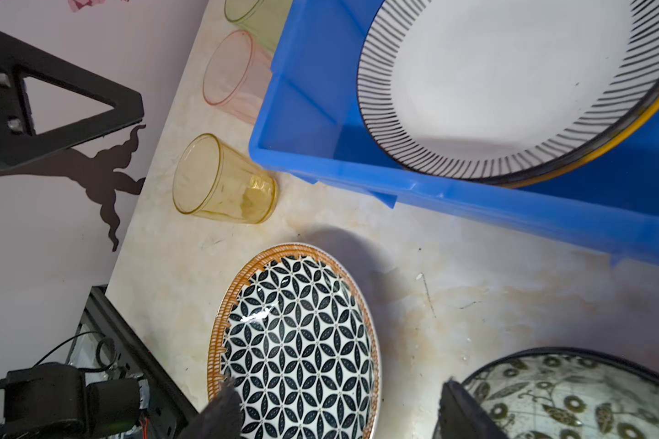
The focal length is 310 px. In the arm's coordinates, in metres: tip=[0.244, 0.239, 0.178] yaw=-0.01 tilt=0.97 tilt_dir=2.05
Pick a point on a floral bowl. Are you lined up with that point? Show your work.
Floral bowl: at (649, 415)
Where the gripper would land if it went straight down: (464, 366)
Offset right in the picture ≈ 0.085 m
Offset up in the picture ≈ -0.012 m
Picture right, in the arm's axes = (cos(yaw), sin(yaw)) = (cos(-0.01), sin(-0.01)) = (1.000, -0.010)
Picture up, in the arm's axes = (-sin(yaw), cos(yaw)) = (0.010, 1.000)
Move = offset right · picture right + offset up · picture up = 0.085 · (1.000, -0.010) + (-0.012) · (0.010, 1.000) = (0.085, -0.013) m
Target = tip + move = (0.244, 0.239) + (0.085, -0.013) = (0.329, 0.226) m
Distance to move = √(0.085² + (-0.013)²) = 0.086 m
Lined up (within 0.02 m)? 0.086 ≥ 0.02, so no
